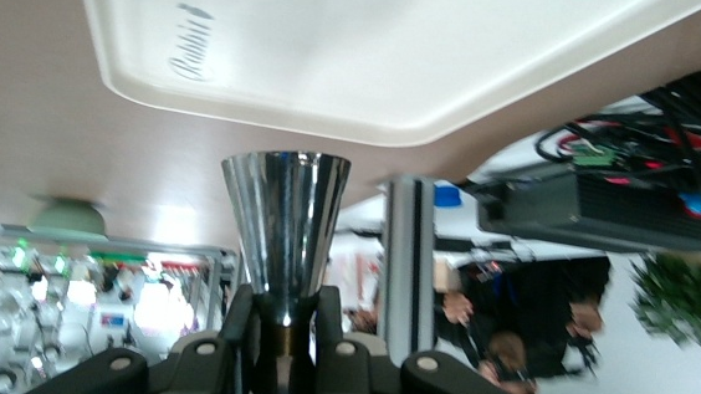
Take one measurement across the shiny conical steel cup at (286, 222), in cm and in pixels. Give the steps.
True span ≈ 4.9 cm
Opposite edges: (286, 152), (286, 326)
Apparent span = 326 − 152 = 174 px
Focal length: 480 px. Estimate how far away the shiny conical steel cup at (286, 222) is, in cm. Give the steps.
Distance from the camera = focal length × true span ÷ apparent span = 480 × 4.9 ÷ 174 = 13.5 cm
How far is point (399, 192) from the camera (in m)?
0.492
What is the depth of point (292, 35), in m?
0.246
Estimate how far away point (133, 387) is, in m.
0.107
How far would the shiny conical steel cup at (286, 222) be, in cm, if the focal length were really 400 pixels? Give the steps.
Distance from the camera = focal length × true span ÷ apparent span = 400 × 4.9 ÷ 174 = 11.3 cm
